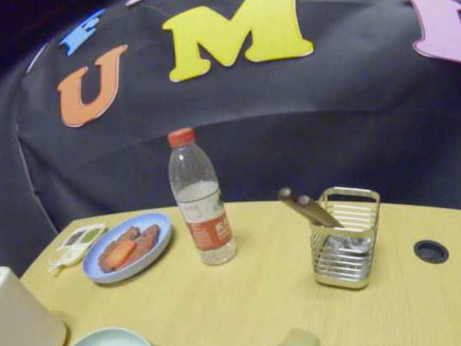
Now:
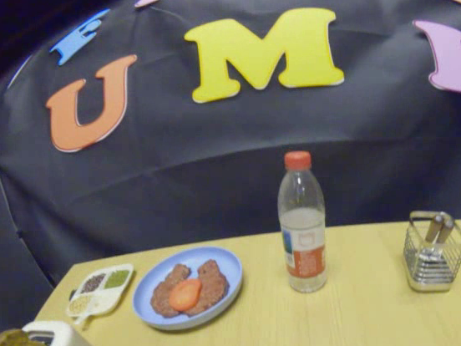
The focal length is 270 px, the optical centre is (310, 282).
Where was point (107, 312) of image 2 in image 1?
[73, 263]
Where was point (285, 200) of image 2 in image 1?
[172, 174]
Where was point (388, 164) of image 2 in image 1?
[364, 138]
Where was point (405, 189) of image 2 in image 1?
[389, 168]
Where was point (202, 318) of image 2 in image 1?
[118, 276]
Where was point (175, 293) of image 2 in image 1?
[114, 252]
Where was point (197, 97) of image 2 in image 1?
[173, 77]
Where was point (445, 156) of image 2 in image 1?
[438, 134]
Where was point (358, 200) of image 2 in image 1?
[329, 176]
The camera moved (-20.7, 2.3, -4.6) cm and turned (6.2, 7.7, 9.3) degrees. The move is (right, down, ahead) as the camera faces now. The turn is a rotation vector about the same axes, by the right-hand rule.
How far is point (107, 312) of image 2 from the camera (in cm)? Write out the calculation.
Match in image 1: (73, 263)
Lens distortion: too large to triangulate
Depth by eye ≈ 40.4 cm
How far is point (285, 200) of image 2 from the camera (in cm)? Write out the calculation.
Match in image 1: (172, 174)
Lens distortion: too large to triangulate
Depth by eye ≈ 32.6 cm
